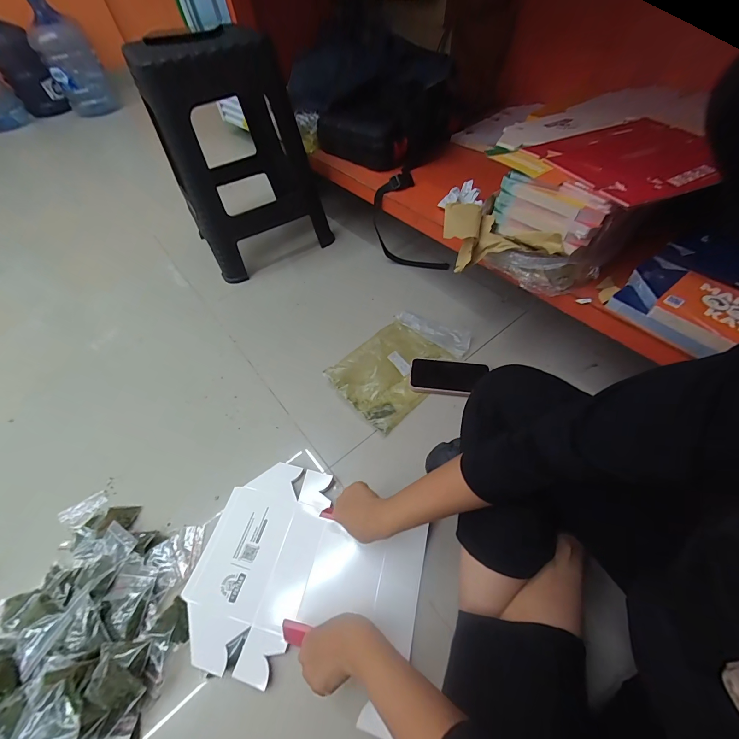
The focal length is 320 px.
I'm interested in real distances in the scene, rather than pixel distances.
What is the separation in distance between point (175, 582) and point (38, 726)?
0.570 feet

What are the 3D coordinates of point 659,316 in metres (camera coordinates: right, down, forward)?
(0.425, -0.077, 0.467)

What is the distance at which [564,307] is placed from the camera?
556 mm

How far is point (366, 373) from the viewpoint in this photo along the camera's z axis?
0.679 m

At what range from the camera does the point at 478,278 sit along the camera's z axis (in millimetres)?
854

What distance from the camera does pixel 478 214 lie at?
554mm

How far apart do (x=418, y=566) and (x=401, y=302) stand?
56.6 cm

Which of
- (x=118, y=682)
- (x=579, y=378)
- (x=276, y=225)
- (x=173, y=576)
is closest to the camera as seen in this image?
(x=118, y=682)

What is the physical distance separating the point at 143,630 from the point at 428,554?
42.8 centimetres

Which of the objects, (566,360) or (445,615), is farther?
(566,360)

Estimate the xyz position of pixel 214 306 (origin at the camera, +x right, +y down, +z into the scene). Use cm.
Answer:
(-44.7, -18.3, 91.8)

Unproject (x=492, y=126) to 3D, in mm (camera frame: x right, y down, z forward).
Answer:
(365, -718, 942)

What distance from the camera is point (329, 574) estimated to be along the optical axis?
0.485m

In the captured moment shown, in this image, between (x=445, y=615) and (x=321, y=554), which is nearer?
(x=445, y=615)

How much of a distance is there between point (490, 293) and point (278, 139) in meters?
0.689

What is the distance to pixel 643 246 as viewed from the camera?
557 mm

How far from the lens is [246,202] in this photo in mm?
1228

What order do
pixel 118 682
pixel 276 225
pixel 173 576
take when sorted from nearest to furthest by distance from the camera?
pixel 118 682 < pixel 173 576 < pixel 276 225

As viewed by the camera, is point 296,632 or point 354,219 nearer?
point 296,632

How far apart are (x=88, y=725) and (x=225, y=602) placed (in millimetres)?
175

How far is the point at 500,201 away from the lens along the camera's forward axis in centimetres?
53.4

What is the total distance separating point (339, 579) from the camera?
0.483m

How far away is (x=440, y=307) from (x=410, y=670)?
68.2 cm
